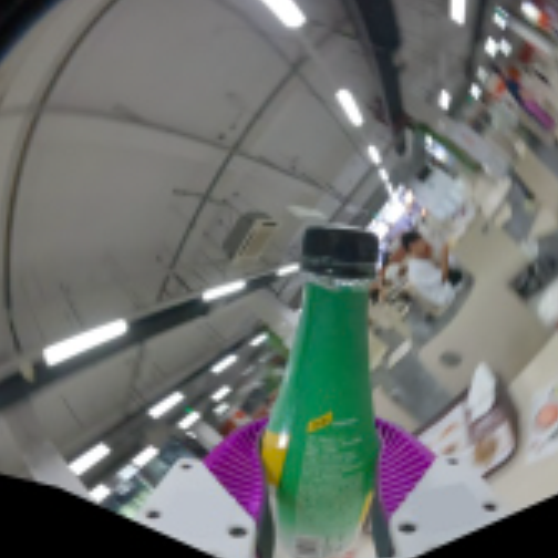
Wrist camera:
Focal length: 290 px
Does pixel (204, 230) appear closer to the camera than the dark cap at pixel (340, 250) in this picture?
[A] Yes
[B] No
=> B
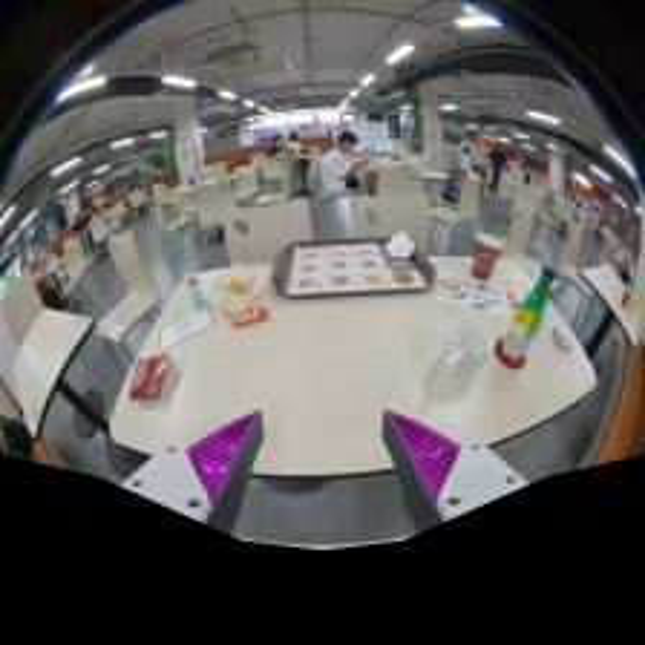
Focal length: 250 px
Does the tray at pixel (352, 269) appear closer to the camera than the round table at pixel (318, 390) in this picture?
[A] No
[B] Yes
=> A
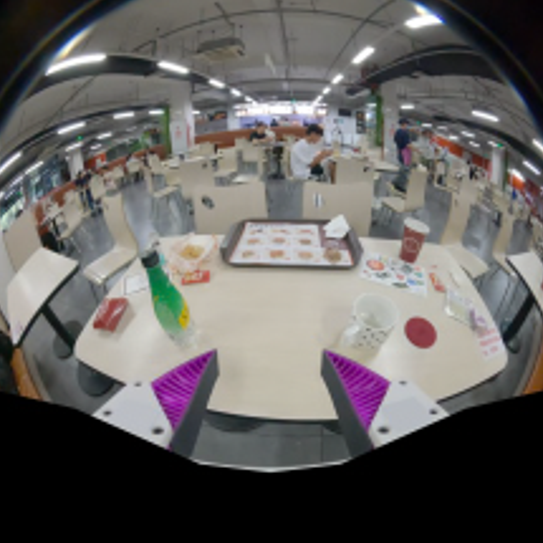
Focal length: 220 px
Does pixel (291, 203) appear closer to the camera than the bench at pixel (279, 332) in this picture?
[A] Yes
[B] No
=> B
